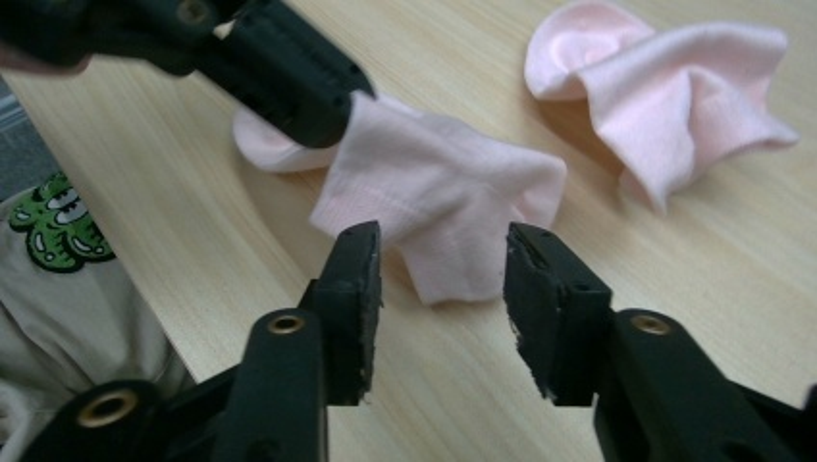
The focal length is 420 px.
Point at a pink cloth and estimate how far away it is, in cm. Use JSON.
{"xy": [673, 85], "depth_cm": 14.8}
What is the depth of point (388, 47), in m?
0.226
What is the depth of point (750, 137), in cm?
14.7
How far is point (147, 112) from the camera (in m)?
0.208
